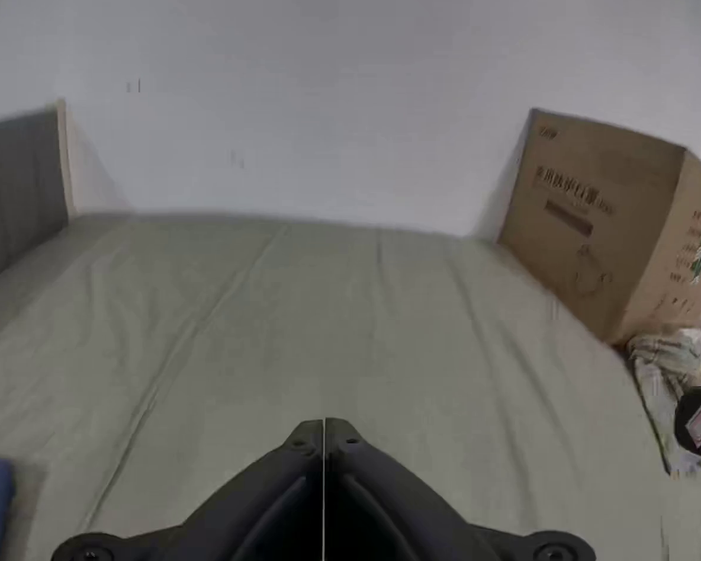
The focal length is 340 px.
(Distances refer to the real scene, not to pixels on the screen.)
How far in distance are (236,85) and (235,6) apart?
0.787ft

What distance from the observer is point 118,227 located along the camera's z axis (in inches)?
31.80

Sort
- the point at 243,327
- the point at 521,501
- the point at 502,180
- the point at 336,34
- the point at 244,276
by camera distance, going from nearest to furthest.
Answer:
the point at 521,501 → the point at 243,327 → the point at 244,276 → the point at 336,34 → the point at 502,180

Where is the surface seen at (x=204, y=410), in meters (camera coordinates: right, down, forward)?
(-0.181, 0.165, 0.377)

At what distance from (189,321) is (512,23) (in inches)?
47.99

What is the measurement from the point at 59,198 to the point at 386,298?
3.338ft

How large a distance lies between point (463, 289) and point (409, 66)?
65.0 cm

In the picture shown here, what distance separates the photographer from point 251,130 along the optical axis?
0.880 metres

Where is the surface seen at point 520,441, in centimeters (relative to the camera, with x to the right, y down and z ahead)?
(24.4, 22.5, 40.7)

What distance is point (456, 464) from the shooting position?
369 millimetres

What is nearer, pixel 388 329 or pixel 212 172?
pixel 388 329

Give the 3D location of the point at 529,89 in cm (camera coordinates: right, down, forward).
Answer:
(60.8, -63.0, 91.0)

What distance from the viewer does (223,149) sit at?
893 millimetres

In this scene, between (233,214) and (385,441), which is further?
(233,214)

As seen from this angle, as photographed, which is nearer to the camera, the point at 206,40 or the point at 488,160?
the point at 206,40

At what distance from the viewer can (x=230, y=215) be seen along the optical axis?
3.219 feet

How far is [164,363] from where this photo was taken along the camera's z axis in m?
0.428

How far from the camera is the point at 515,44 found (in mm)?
828

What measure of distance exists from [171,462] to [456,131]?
108.2 cm

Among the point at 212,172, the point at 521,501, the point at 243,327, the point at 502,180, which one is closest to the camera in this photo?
the point at 521,501

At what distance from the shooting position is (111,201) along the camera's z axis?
0.894 metres

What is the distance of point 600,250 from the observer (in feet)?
2.356

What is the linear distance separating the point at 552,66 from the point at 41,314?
1.551m
